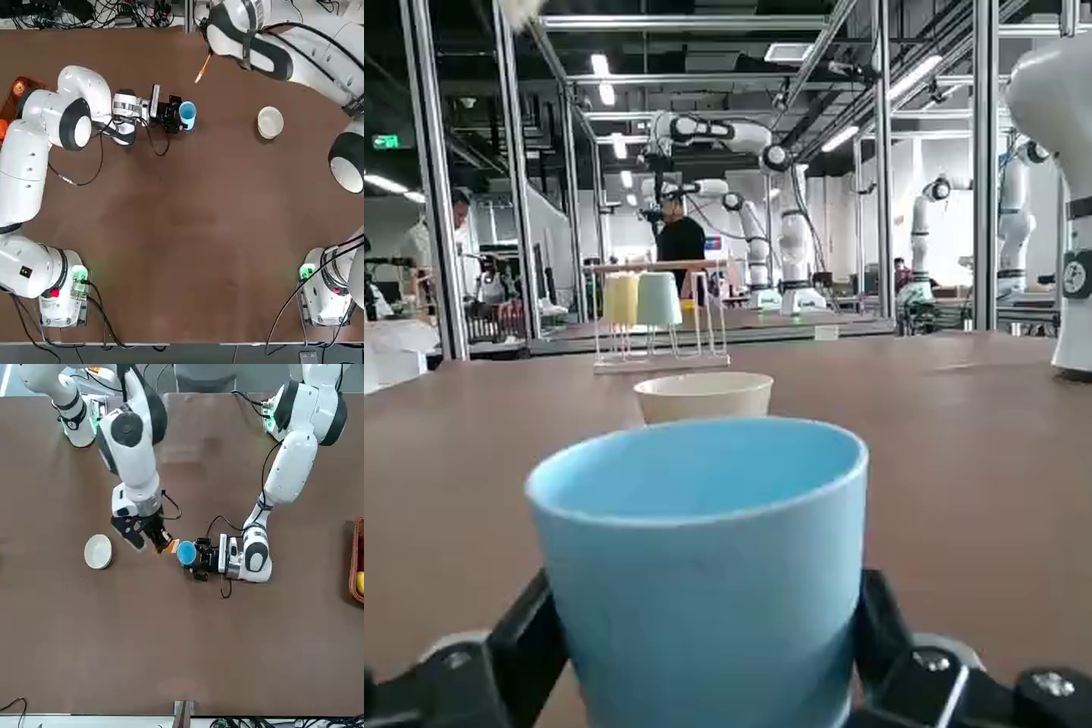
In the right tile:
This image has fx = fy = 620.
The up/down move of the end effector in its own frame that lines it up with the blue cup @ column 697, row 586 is 0.024m up.
